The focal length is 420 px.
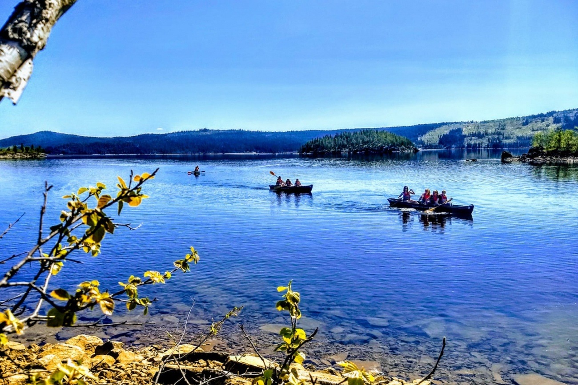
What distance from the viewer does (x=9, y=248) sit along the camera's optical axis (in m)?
21.6

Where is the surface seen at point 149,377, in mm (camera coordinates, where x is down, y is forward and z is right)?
(3438, 7879, -2585)

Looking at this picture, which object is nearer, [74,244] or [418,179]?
[74,244]

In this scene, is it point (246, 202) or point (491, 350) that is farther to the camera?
point (246, 202)

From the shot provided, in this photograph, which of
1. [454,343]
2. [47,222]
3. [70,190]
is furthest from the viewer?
[70,190]

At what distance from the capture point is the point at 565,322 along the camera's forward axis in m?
12.5

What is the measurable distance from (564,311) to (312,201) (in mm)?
30413

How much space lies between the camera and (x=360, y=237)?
24.5m

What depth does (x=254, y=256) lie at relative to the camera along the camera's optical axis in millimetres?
20297

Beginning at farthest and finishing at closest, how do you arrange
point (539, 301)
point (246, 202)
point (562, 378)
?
point (246, 202) → point (539, 301) → point (562, 378)

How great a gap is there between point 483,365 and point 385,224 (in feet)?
62.5

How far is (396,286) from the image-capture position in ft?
52.0

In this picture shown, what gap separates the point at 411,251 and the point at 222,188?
40237 millimetres

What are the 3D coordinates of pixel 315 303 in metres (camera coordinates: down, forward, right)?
(3.69, 14.11, 0.88)

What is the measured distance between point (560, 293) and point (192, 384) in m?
13.4

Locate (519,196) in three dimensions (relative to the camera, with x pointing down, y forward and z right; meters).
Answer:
(0.35, 42.06, 22.87)

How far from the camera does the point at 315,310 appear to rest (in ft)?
44.4

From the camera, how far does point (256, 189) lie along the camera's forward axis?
5541 cm

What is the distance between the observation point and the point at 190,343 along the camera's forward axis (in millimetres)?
10867

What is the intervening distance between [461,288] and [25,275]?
16866 millimetres

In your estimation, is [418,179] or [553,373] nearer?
[553,373]

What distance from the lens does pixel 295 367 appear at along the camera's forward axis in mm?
8836

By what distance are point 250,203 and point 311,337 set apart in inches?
1517
